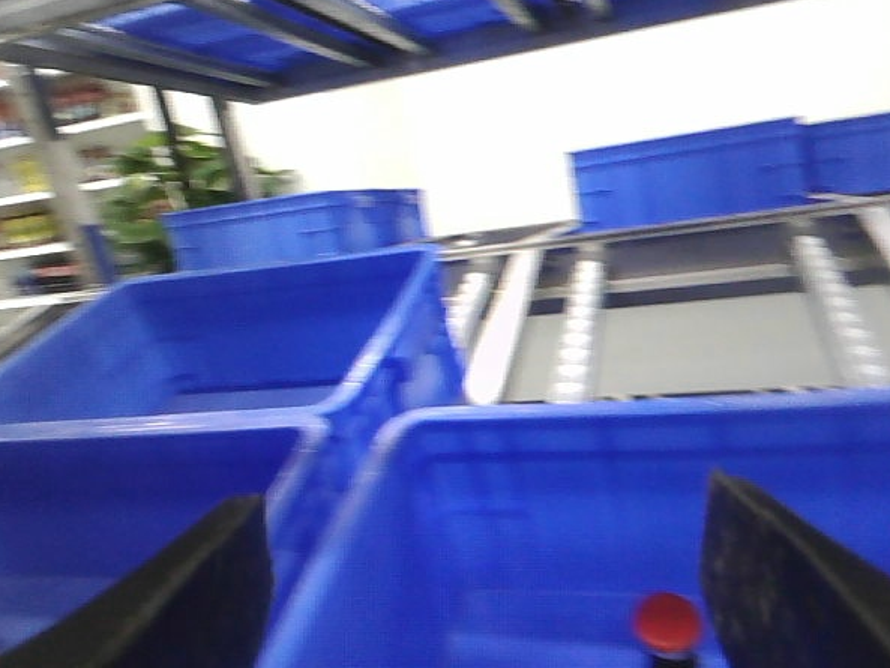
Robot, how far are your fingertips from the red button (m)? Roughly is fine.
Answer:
0.35
